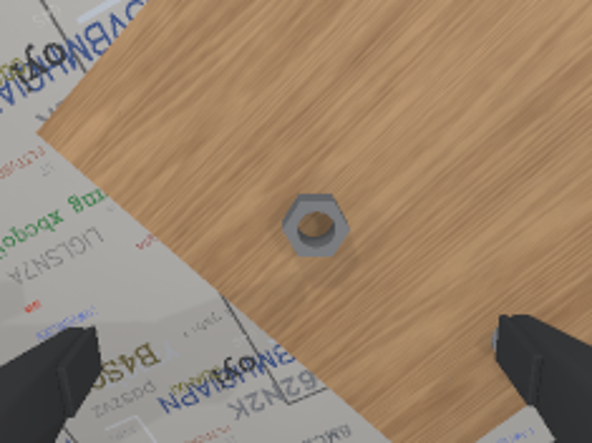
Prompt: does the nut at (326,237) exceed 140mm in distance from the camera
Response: yes

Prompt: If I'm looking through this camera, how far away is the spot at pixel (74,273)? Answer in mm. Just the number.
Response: 237

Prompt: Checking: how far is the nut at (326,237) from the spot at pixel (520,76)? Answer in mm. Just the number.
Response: 107

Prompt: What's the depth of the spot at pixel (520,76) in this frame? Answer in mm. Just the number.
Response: 213

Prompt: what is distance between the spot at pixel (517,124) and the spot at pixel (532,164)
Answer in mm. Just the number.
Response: 20

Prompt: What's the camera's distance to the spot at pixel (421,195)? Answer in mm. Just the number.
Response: 229

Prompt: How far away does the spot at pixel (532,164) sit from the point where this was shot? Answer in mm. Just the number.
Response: 226

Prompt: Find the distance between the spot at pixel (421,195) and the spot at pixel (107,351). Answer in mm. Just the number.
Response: 173

